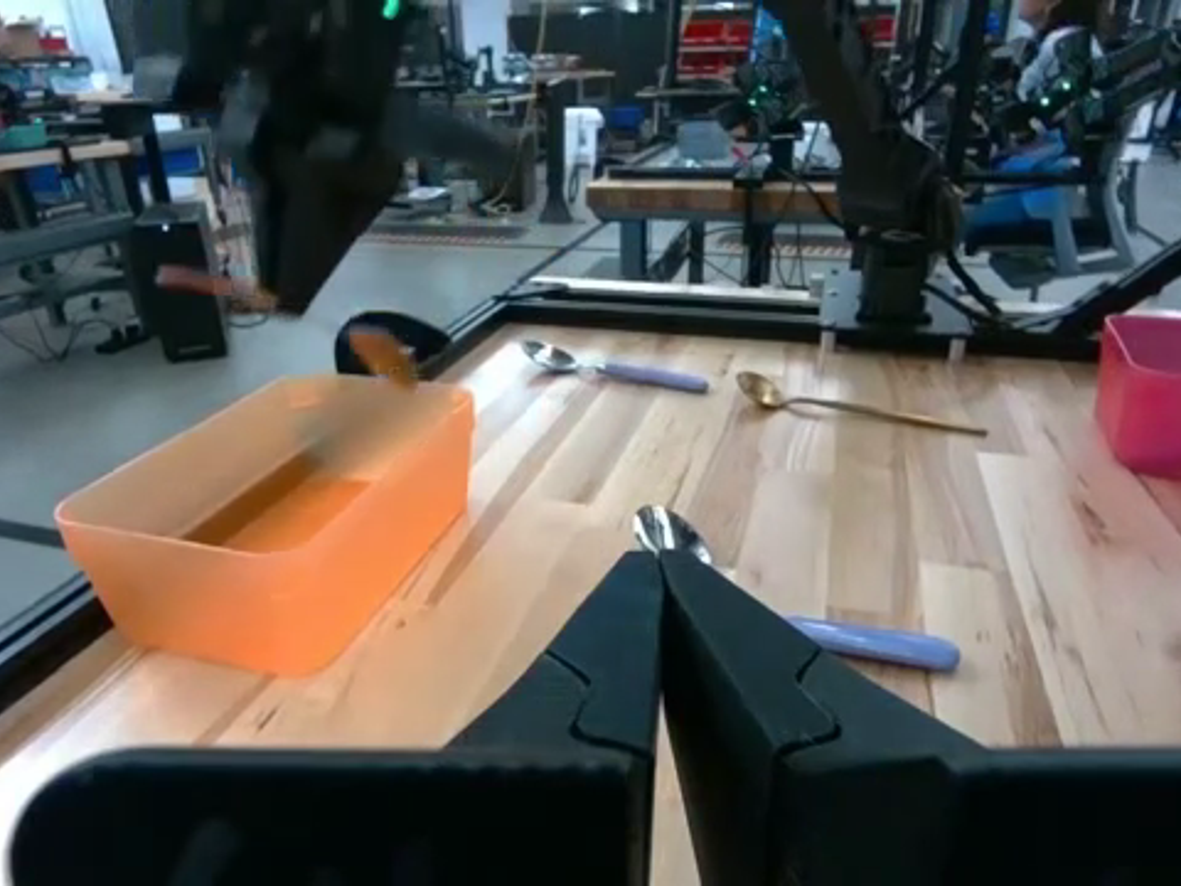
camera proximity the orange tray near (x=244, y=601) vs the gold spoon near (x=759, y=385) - the orange tray
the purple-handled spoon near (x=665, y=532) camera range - 414mm
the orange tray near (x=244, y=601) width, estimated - 194mm
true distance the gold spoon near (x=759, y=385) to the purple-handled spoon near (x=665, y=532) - 226mm
